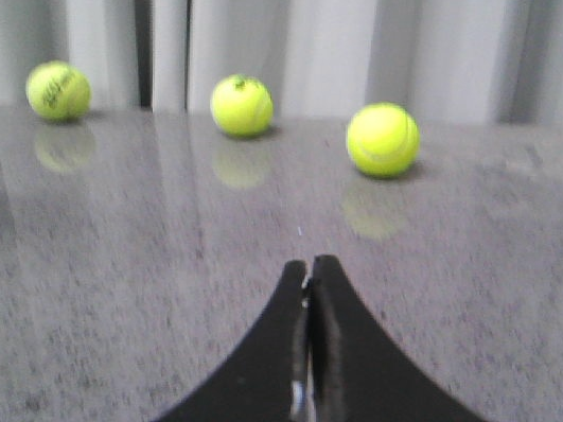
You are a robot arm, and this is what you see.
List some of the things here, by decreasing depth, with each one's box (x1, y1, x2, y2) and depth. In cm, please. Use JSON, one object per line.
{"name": "yellow tennis ball", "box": [27, 61, 91, 120], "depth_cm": 57.3}
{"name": "yellow tennis ball", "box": [211, 74, 274, 137], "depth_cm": 54.8}
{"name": "yellow tennis ball", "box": [347, 103, 420, 177], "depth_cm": 45.0}

